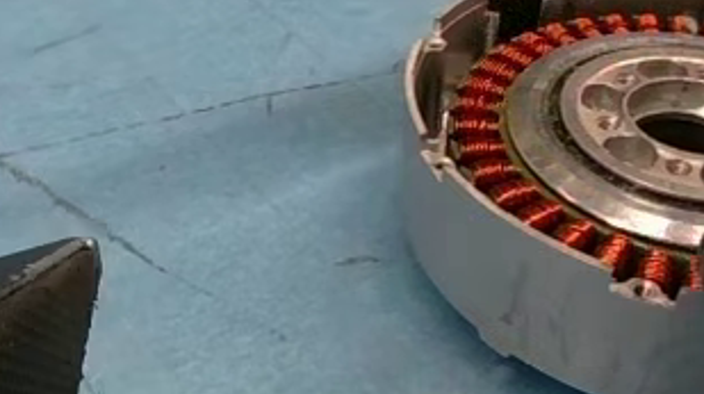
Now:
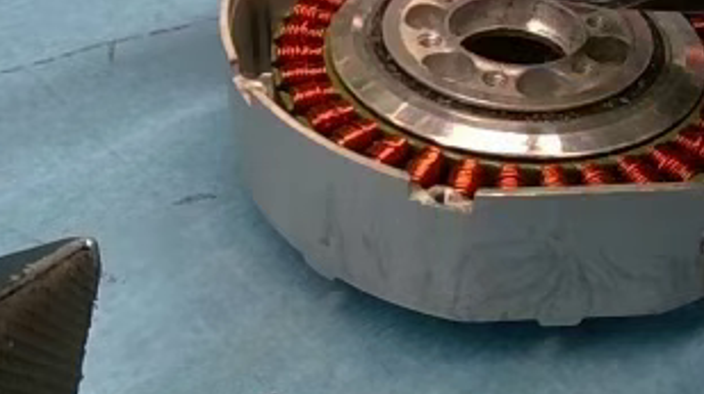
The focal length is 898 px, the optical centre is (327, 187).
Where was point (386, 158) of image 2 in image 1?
[573, 242]
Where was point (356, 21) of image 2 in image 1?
[533, 98]
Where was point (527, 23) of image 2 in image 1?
[702, 109]
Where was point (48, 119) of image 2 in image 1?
[212, 169]
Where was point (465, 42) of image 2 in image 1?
[641, 124]
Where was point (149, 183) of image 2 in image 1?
[313, 241]
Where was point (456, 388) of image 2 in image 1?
out of view
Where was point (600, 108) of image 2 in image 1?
out of view
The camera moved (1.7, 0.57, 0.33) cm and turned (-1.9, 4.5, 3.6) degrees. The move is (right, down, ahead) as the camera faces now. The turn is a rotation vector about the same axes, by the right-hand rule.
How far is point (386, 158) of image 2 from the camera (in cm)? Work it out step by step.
Match in image 1: (573, 242)
Lens distortion: small
With the camera's turn undone = (573, 242) rotated by (1.9, -4.5, -3.6) degrees = (500, 198)
Shift in x = 500 - 386 = 114 px
Pixels from centre = 500 - 327 = 173 px
Depth = (focal length × move right - pixels from centre × move ahead) / shift = (898 × 1.7 - 173 × 0.33) / 114 = (1526.6 - 57.09) / 114 = 1469.51 / 114 = 12.9 cm
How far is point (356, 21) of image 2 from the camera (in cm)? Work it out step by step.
Match in image 1: (533, 98)
Lens distortion: small
With the camera's turn undone = (533, 98) rotated by (1.9, -4.5, -3.6) degrees = (454, 59)
Shift in x = 454 - 356 = 98 px
Pixels from centre = 454 - 327 = 127 px
Depth = (focal length × move right - pixels from centre × move ahead) / shift = (898 × 1.7 - 127 × 0.33) / 98 = (1526.6 - 41.91) / 98 = 1484.69 / 98 = 15.1 cm
